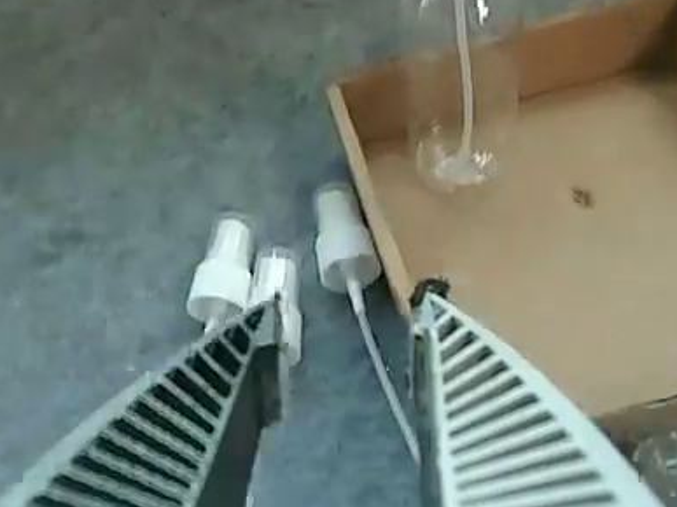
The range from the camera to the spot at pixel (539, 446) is 9.6 centimetres.
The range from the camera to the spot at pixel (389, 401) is 27.7 centimetres.
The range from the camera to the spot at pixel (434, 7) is 25.0 centimetres.
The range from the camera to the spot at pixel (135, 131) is 36.5 centimetres.
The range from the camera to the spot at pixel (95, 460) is 9.6 centimetres.
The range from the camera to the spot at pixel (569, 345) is 27.8 centimetres.
